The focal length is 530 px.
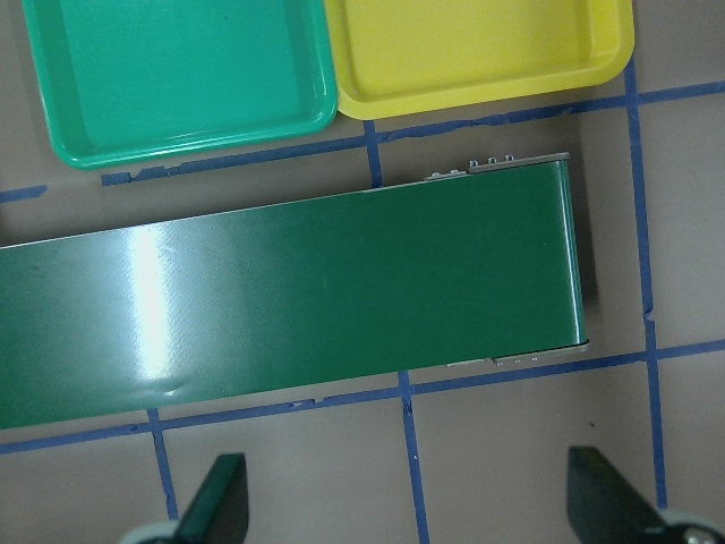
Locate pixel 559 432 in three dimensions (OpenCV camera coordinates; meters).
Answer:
(0.189, 0.156, 0.512)

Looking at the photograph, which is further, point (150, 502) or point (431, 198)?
point (150, 502)

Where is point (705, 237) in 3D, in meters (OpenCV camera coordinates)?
(0.316, -0.032, 0.487)

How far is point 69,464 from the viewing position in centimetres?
51.7

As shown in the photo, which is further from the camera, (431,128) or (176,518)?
(176,518)

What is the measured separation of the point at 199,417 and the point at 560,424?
34.9 cm

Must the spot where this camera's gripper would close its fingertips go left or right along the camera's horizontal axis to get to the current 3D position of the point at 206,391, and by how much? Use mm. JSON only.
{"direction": "left", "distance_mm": 141}

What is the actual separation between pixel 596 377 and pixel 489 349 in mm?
149

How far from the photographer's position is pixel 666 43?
465 mm

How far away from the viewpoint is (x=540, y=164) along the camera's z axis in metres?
0.409

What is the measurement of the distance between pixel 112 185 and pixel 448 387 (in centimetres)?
36.5

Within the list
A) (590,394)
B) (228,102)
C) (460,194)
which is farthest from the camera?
(590,394)

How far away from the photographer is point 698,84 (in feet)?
1.541

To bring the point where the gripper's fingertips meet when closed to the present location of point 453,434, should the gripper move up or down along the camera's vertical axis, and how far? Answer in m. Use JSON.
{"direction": "down", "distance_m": 0.100}

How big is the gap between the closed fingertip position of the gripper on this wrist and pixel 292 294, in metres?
0.275

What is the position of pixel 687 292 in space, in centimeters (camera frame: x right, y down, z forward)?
(30.3, 2.0, 49.4)

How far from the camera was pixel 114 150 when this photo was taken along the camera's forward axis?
47.2 cm

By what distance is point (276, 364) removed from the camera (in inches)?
16.87

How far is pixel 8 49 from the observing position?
0.466 meters

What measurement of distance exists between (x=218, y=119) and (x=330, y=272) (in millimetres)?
178

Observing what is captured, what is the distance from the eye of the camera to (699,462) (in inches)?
20.32

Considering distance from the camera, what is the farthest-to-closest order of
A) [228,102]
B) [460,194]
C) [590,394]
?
[590,394], [228,102], [460,194]

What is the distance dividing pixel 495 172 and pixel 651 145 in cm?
17.6

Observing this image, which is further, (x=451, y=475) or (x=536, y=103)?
(x=451, y=475)

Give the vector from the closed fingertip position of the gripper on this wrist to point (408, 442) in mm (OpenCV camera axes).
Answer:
(31, 108, 353)

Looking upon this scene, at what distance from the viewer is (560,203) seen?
41.3 cm

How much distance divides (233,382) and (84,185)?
233 millimetres
